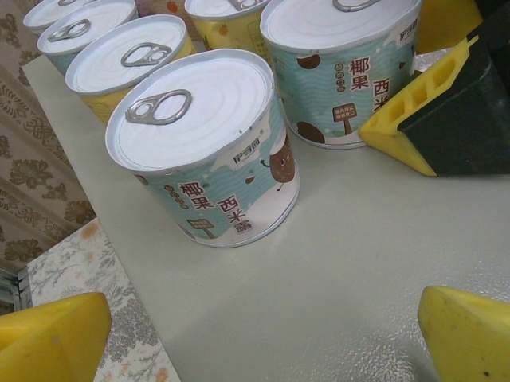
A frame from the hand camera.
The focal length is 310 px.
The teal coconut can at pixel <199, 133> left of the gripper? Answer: Yes
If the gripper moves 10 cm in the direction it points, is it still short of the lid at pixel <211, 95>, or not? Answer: No
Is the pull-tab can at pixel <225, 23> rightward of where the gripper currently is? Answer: No
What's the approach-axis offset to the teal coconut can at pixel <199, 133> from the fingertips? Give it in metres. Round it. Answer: In the pointing direction, the distance still to close between the jaws and the teal coconut can at pixel <199, 133> is 0.05 m.
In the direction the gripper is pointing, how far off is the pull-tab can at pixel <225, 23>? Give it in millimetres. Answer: Looking down the gripper's axis, the fingertips are behind the pull-tab can at pixel <225, 23> by 128 mm.
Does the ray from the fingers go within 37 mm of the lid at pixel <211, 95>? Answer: No
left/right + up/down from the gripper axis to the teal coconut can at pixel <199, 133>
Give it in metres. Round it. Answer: In the gripper frame, pointing the fingers straight at the teal coconut can at pixel <199, 133> calls for a shift of 0.02 m left and 0.04 m up.
